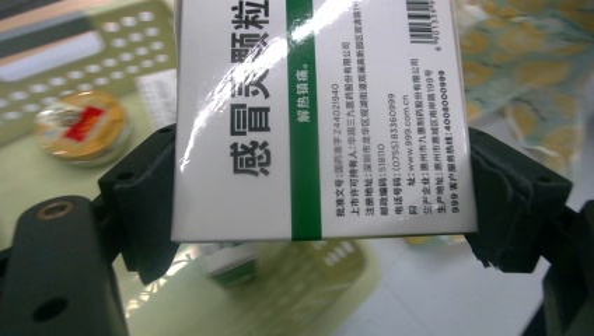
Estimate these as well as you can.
distance from camera to the surface at 173,55? Approx. 0.31m
Farther one, the surface at 500,28 or the round yellow-lidded tin at 84,126? The surface at 500,28
Guess how far the surface at 454,301 is from the lens. Approx. 0.25m
How far off is the surface at 196,272 from whoever took this picture? Approx. 0.24m
What is the direct line distance between the surface at 454,301 and the round yellow-lidded tin at 84,126? Approx. 0.35m
How far does the camera sit from the surface at 136,294? Approx. 0.23m
